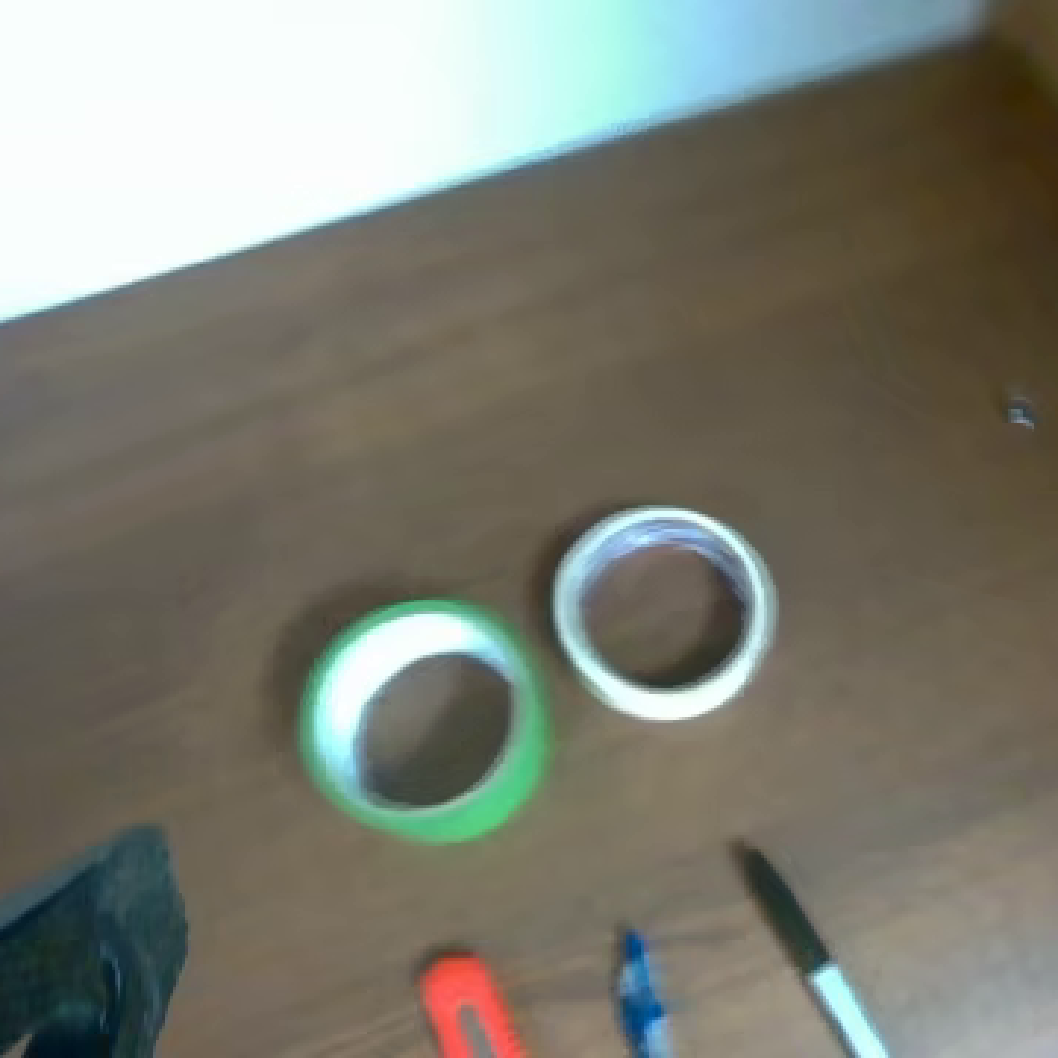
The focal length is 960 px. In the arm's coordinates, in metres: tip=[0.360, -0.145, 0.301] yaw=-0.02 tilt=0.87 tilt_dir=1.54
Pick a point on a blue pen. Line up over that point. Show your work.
Blue pen: at (639, 1003)
Where the gripper would land: (633, 954)
Offset right in the image ≈ 0.002 m
Offset up in the image ≈ -0.018 m
Image right, in the arm's axes = (cos(yaw), sin(yaw)) = (cos(-0.02), sin(-0.02)) = (1.000, -0.020)
Image up, in the arm's axes = (-sin(yaw), cos(yaw)) = (0.020, 1.000)
Move = offset right × image right + offset up × image up = 0.002 × (1.000, -0.020) + (-0.018) × (0.020, 1.000) = (0.002, -0.018) m
Target = tip + move = (0.360, -0.145) + (0.002, -0.018) = (0.362, -0.163) m
Length of the move = √(0.002² + (-0.018)²) = 0.018 m
Lined up to begin with (within 0.02 m)? 0.018 < 0.02, so yes
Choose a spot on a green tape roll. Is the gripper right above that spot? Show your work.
Green tape roll: at (424, 630)
Where the gripper would land: (633, 954)
Offset right in the image ≈ -0.088 m
Offset up in the image ≈ 0.120 m
Image right, in the arm's axes = (cos(yaw), sin(yaw)) = (cos(-0.02), sin(-0.02)) = (1.000, -0.020)
Image up, in the arm's axes = (-sin(yaw), cos(yaw)) = (0.020, 1.000)
Move = offset right × image right + offset up × image up = -0.088 × (1.000, -0.020) + 0.120 × (0.020, 1.000) = (-0.086, 0.122) m
Target = tip + move = (0.360, -0.145) + (-0.086, 0.122) = (0.274, -0.023) m
Length of the move = √((-0.086)² + 0.122²) = 0.149 m
Lined up (within 0.02 m)? 0.149 ≥ 0.02, so no
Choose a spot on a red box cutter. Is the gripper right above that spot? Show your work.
Red box cutter: at (468, 1015)
Where the gripper would land: (633, 954)
Offset right in the image ≈ -0.063 m
Offset up in the image ≈ -0.022 m
Image right, in the arm's axes = (cos(yaw), sin(yaw)) = (cos(-0.02), sin(-0.02)) = (1.000, -0.020)
Image up, in the arm's axes = (-sin(yaw), cos(yaw)) = (0.020, 1.000)
Move = offset right × image right + offset up × image up = -0.063 × (1.000, -0.020) + (-0.022) × (0.020, 1.000) = (-0.063, -0.021) m
Target = tip + move = (0.360, -0.145) + (-0.063, -0.021) = (0.297, -0.166) m
Length of the move = √((-0.063)² + (-0.021)²) = 0.066 m
Lined up (within 0.02 m)? 0.066 ≥ 0.02, so no
